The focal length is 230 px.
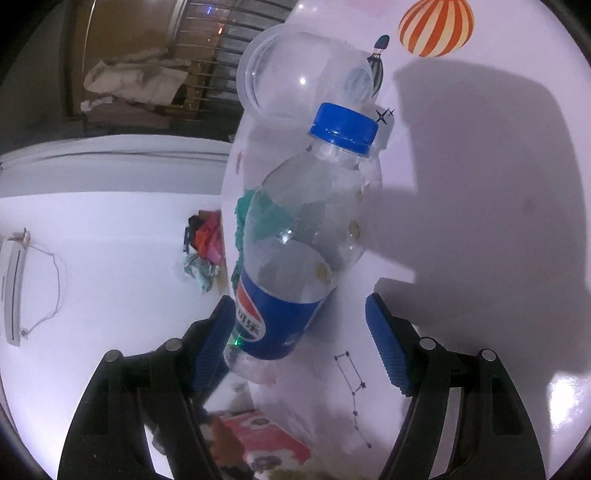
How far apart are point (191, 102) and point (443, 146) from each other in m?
2.06

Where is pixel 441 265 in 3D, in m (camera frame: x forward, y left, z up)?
(0.081, -0.058, -0.008)

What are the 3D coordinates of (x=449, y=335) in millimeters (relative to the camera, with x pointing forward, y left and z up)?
(74, -61, -37)

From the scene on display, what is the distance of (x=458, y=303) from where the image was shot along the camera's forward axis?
0.07m

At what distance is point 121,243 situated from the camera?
1063mm

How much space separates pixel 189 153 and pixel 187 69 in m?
0.88

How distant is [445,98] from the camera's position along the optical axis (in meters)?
0.07

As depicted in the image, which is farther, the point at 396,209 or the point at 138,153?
the point at 138,153

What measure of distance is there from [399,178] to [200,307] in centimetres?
135.1

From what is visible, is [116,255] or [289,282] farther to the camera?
[116,255]

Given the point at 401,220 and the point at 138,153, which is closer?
the point at 401,220

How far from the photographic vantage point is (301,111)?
200mm

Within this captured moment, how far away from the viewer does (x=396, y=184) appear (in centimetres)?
10.5

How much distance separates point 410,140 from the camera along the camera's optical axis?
0.09 meters

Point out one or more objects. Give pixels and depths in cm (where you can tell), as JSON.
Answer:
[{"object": "empty plastic bottle", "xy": [299, 255], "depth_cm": 11.4}, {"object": "clear plastic cup", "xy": [296, 74]}]

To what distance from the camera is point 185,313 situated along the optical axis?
3.847ft

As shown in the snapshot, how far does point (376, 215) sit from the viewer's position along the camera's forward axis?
0.393 feet

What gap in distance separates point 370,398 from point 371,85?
195 mm
